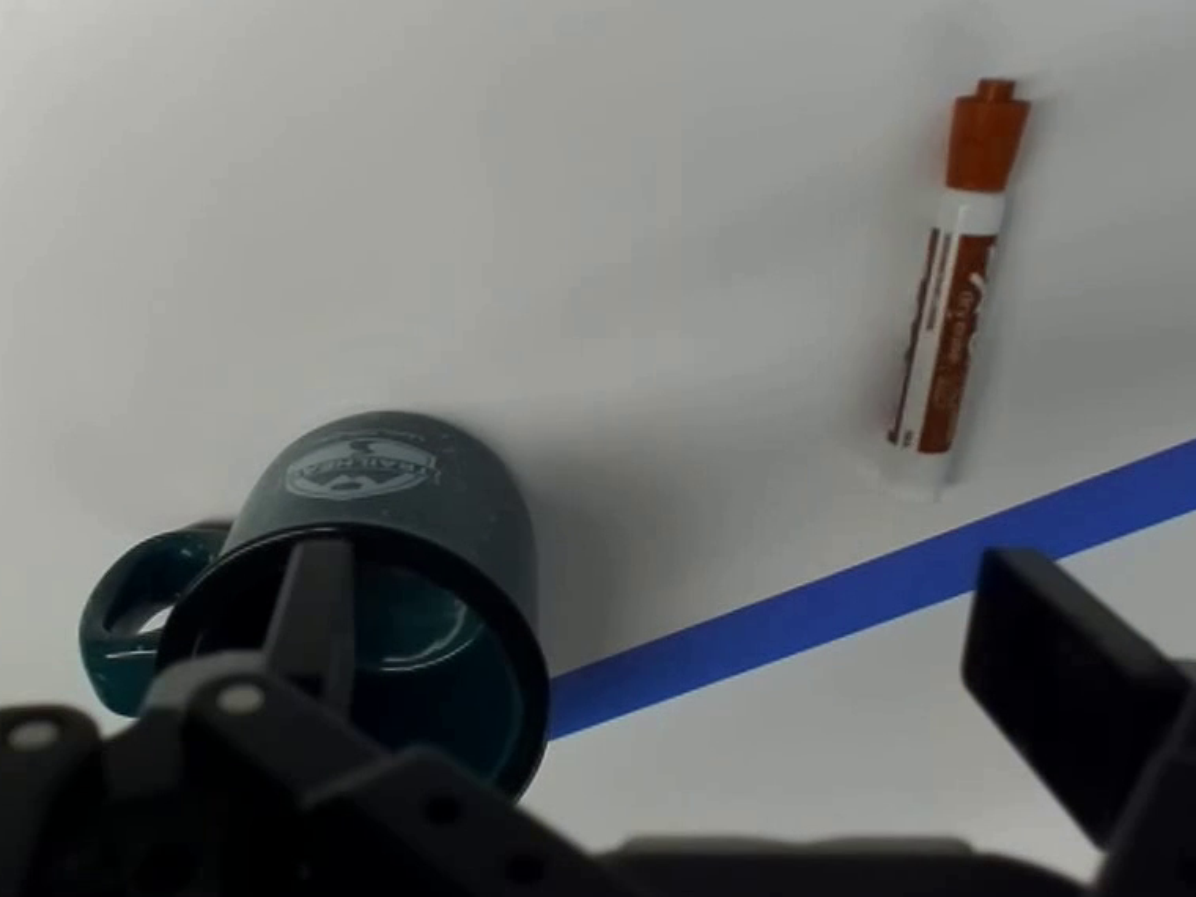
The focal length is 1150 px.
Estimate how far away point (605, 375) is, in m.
0.357
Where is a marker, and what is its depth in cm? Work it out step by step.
Position in the image: (992, 115)
Edge pixels: (907, 491), (997, 79)
Apparent size = √((997 − 907)² + (491 − 79)²) = 422 px
Physical size ≈ 12.4 cm
Distance = focal length × physical size / apparent size = 1150 × 12.4 / 422 = 33.8 cm
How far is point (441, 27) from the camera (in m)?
0.320
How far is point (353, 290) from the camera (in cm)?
35.2
